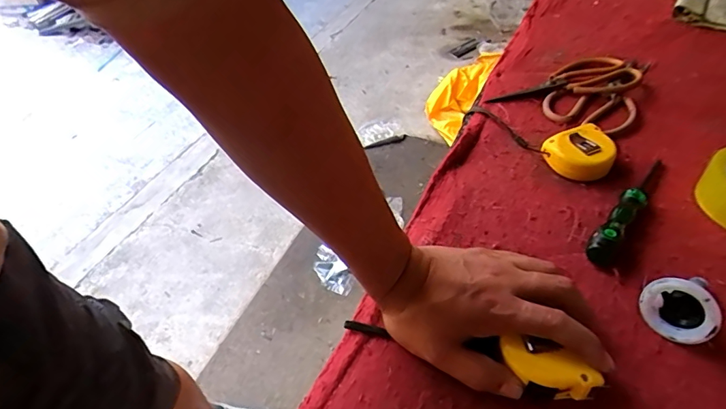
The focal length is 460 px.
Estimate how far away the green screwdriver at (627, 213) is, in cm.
47.4
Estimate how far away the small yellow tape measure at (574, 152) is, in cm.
52.9
